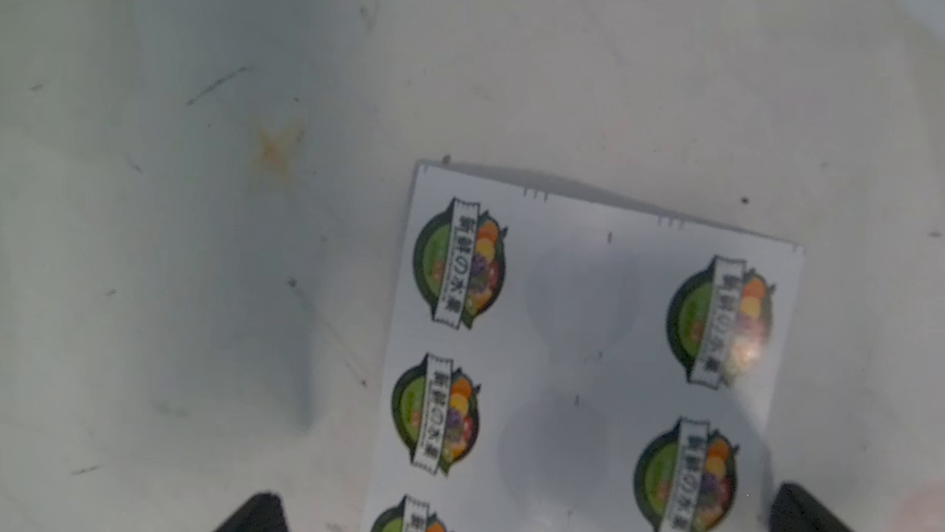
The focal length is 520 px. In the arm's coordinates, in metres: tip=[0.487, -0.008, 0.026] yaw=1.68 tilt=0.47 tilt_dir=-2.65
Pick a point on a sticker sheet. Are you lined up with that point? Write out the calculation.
Sticker sheet: pixel (575, 374)
Where the gripper would land: (528, 474)
Error right in the picture ≈ 0.009 m
Error up in the picture ≈ 0.020 m
Picture right, in the arm's axes = (cos(yaw), sin(yaw)) = (cos(1.68), sin(1.68)) = (-0.109, 0.994)
Picture up, in the arm's axes = (-sin(yaw), cos(yaw)) = (-0.994, -0.109)
Move = error right × picture right + error up × picture up = 0.009 × (-0.109, 0.994) + 0.020 × (-0.994, -0.109) = (-0.021, 0.007) m
Goal = tip + move = (0.487, -0.008) + (-0.021, 0.007) = (0.466, -0.001) m
Distance to move = √((-0.021)² + 0.007²) = 0.022 m
Lined up (within 0.02 m)? 0.022 ≥ 0.02, so no
